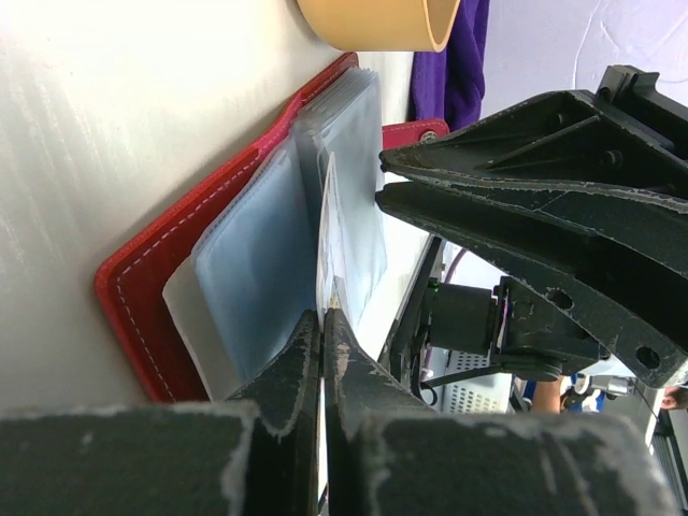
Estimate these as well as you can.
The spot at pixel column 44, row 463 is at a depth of 3.0 cm.
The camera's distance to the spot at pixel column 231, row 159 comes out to 11.8 cm.
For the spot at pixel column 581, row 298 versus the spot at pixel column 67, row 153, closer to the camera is the spot at pixel column 67, row 153.
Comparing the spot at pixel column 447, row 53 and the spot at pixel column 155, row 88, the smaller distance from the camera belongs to the spot at pixel column 155, row 88.
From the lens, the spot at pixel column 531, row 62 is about 58.6 cm away.
